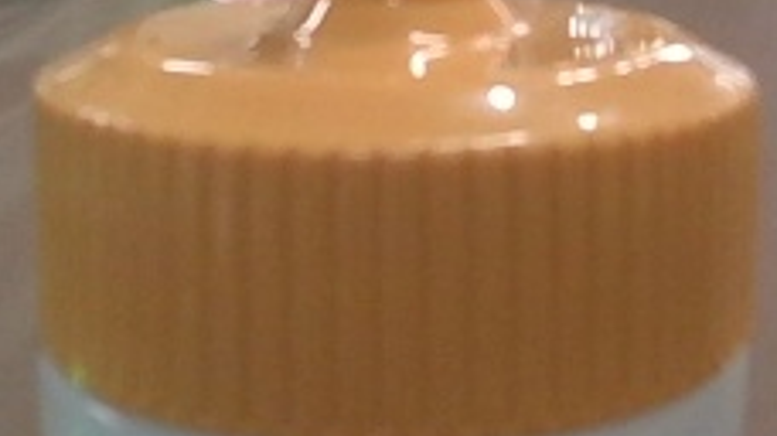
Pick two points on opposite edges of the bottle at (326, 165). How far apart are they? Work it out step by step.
Real size ~ 4.6 cm
Edges: (35, 165), (758, 165)
Apparent size = 758 - 35 = 723 px
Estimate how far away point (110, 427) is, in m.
0.077
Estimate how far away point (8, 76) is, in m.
0.830
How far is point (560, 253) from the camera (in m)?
0.076
